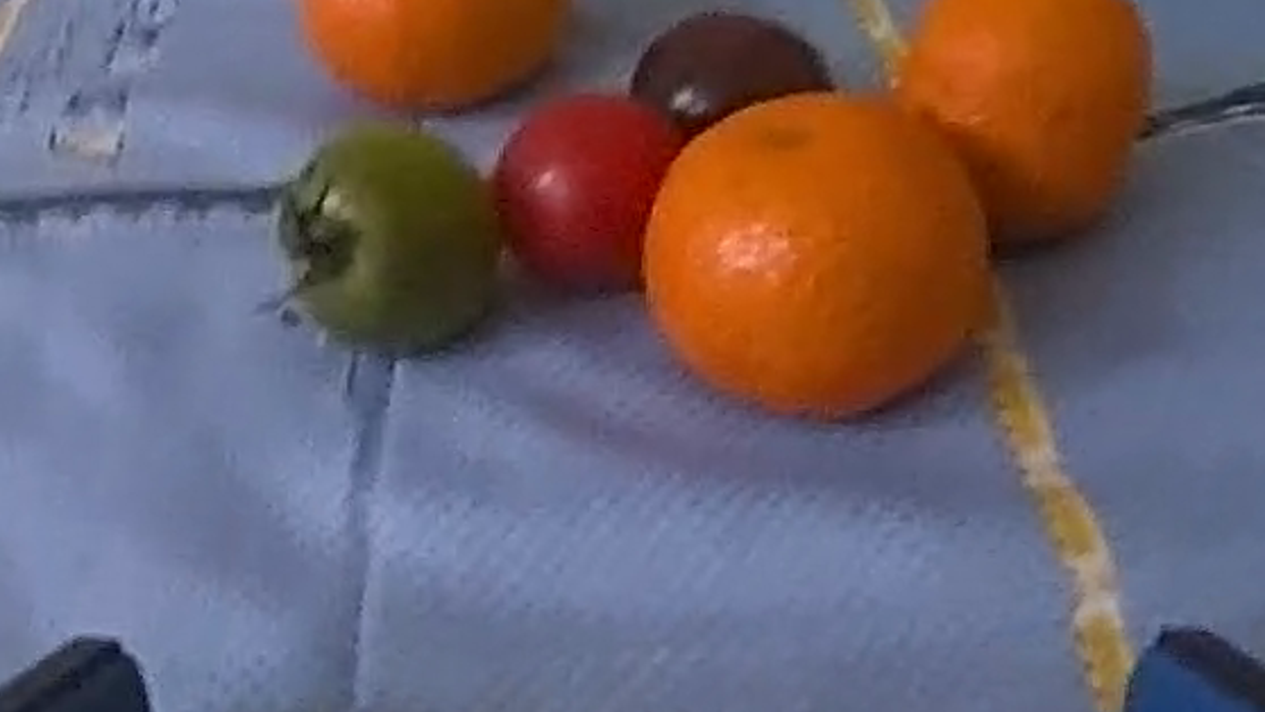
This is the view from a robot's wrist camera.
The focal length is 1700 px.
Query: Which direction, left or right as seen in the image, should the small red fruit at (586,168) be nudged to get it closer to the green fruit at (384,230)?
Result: left
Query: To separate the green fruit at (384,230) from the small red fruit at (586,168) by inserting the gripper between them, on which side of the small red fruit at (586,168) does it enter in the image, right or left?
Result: left
